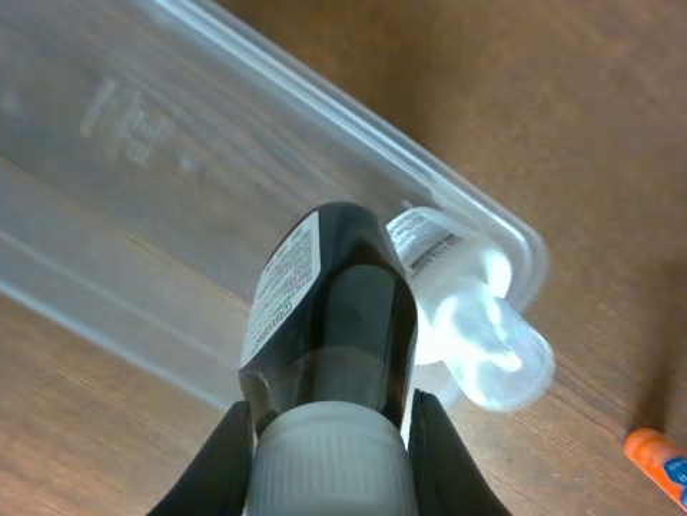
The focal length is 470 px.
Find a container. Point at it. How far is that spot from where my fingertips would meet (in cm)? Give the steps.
Where the fingertips would meet: pixel (304, 427), depth ≈ 9.5 cm
Container: pixel (100, 144), depth ≈ 26.5 cm
Ahead = object depth - fingertip depth = 26.5 - 9.5 = 17.0 cm
Right of the fingertips ≈ -11.7 cm
Down from the fingertips ≈ -9.9 cm
Straight-line distance = sqrt(ahead^2 + right^2 + down^2) = sqrt(17.0^2 + (-11.7)^2 + (-9.9)^2) = 22.9 cm
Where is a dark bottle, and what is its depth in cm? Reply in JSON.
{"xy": [332, 321], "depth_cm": 10.1}
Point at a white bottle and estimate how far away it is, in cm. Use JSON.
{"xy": [475, 336], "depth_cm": 15.5}
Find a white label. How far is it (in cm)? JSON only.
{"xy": [295, 264], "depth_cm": 12.5}
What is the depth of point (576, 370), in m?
0.31
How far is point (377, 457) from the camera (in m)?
0.07
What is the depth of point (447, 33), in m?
0.26
